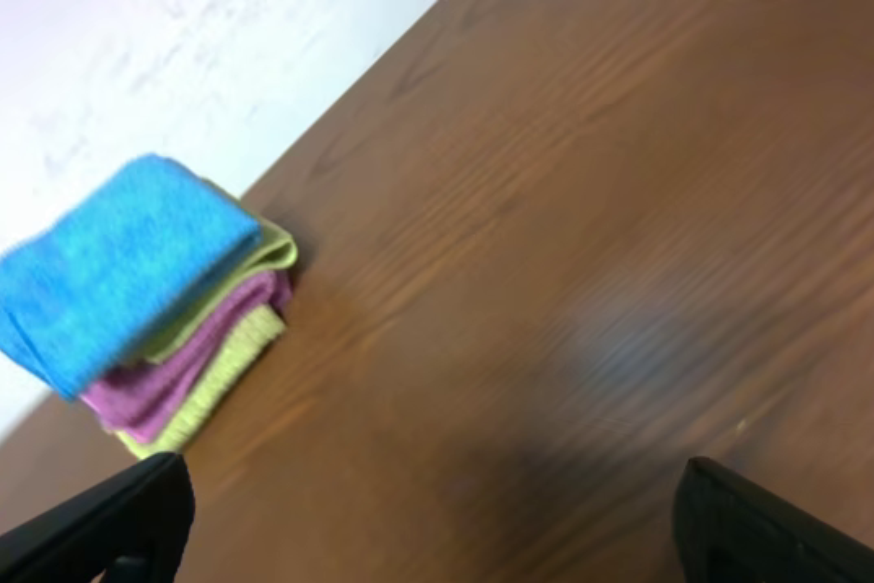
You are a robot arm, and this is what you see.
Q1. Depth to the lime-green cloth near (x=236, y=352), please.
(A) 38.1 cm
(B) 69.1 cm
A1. A

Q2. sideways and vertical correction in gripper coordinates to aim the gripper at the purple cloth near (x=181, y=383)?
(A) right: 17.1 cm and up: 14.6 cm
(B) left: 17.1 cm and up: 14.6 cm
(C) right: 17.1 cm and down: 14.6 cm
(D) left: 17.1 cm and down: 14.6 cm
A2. D

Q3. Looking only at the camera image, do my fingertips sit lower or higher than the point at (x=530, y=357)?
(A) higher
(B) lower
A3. B

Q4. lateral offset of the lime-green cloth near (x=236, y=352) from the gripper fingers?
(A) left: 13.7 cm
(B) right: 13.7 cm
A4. A

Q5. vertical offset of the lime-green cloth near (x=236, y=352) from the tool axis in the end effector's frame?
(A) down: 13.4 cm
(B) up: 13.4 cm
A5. A

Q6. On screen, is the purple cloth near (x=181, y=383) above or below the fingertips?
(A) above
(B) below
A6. A

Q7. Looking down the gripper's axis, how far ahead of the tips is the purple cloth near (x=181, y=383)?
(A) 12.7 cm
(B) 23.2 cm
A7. B

